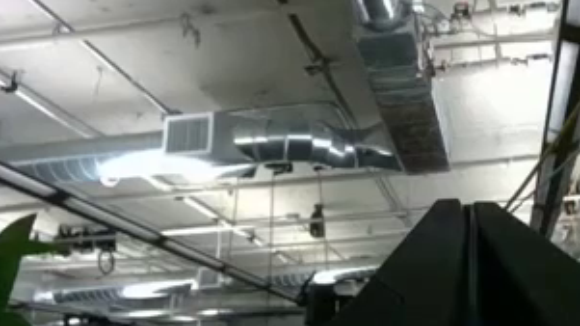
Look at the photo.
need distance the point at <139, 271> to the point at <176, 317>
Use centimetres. 43.4 cm
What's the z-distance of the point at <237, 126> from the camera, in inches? 137.2 in
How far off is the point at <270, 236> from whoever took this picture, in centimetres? 490.6 cm
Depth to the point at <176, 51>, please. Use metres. 3.082 m
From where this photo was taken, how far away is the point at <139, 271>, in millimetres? 4905 mm
